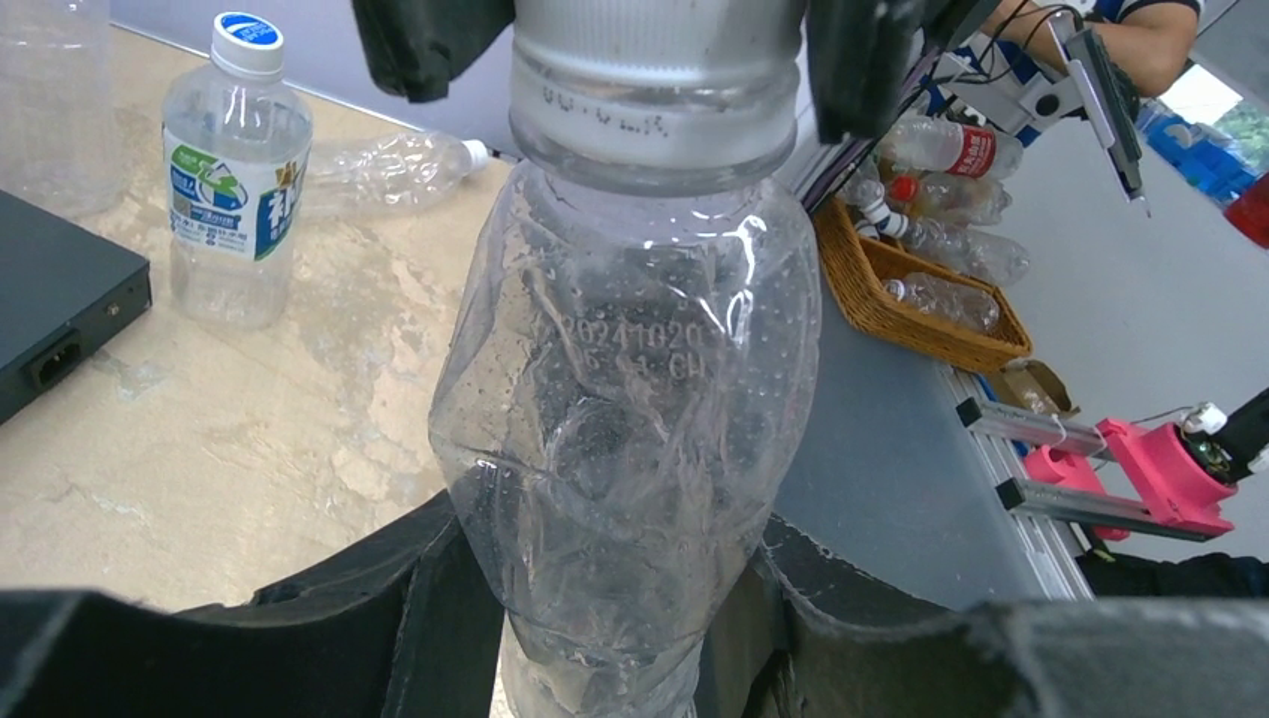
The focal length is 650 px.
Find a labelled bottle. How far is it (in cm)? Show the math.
Position in the image: (927, 142)
Endpoints: (948, 172), (955, 123)
Size in pixels = √((955 - 948)² + (172 - 123)²) = 49 px
Actual size ≈ 6.3 cm
Depth = focal length · actual size / size in pixels = 650 · 6.3 / 49 = 83.6 cm
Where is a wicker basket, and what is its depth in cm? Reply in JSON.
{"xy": [865, 262], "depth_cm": 80.0}
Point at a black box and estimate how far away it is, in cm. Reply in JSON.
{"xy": [72, 277], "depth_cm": 35.8}
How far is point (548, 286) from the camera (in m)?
0.079
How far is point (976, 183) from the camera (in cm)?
89.5
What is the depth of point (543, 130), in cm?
7.3
